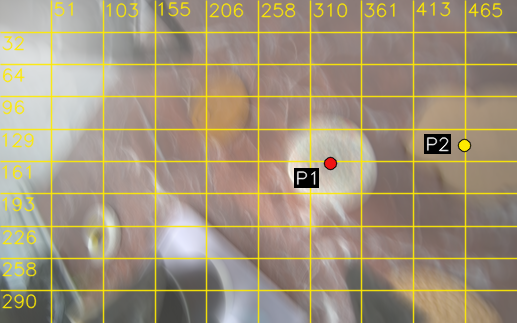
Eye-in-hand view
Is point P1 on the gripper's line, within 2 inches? no
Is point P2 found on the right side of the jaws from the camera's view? yes
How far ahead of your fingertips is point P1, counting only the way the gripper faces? About 5.8 inches, forward only.
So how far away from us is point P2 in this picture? 7.7 inches.
